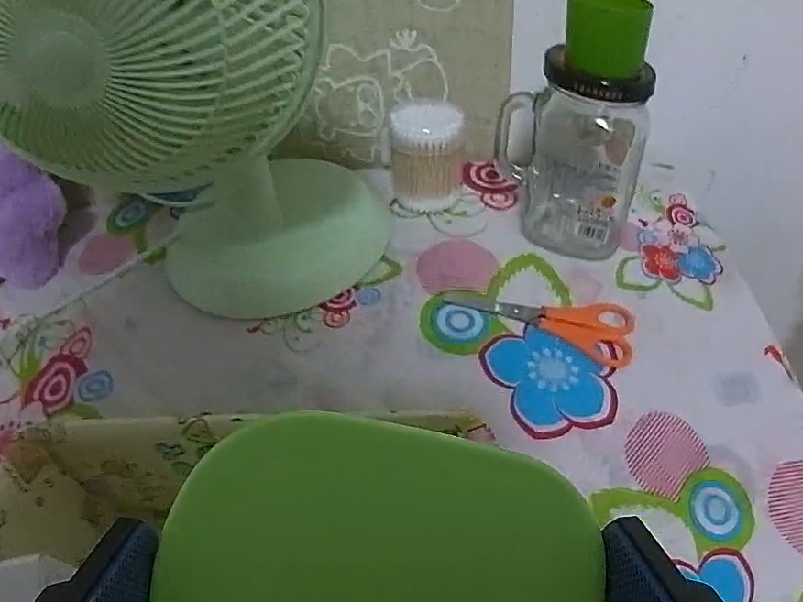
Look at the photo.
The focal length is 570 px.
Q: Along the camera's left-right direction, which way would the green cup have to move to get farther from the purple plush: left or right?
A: right
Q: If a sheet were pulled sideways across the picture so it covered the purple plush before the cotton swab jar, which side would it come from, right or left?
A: left
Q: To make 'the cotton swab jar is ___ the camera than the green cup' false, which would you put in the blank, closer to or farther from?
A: closer to
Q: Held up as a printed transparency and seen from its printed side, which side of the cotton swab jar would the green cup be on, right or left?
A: right
